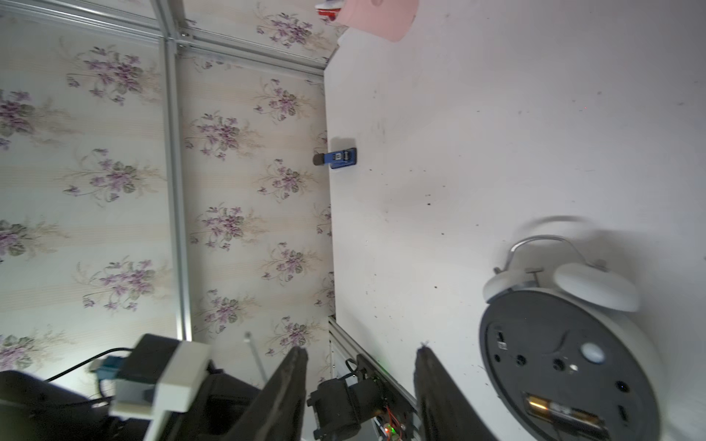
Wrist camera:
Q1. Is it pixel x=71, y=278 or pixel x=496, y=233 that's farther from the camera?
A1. Pixel x=71, y=278.

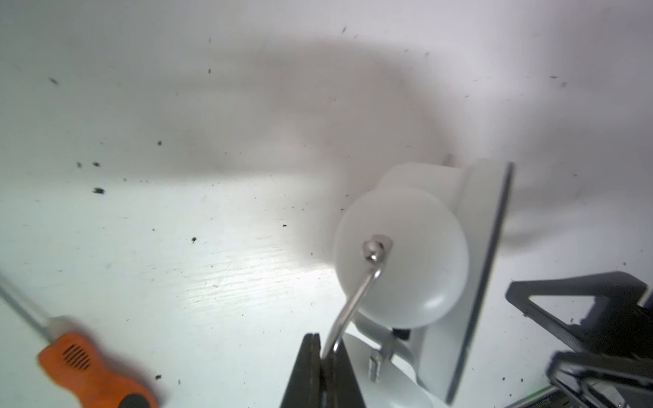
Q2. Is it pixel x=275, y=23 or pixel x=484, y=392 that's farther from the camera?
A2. Pixel x=484, y=392.

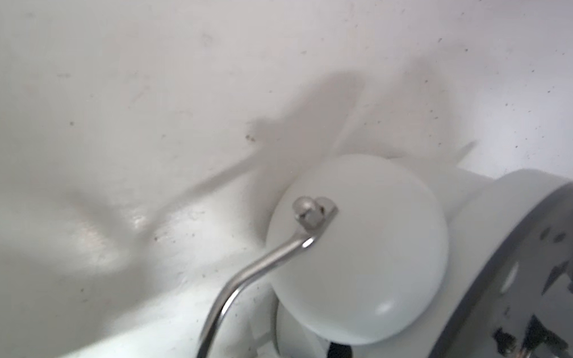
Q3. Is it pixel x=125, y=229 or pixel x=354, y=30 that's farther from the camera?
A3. Pixel x=354, y=30.

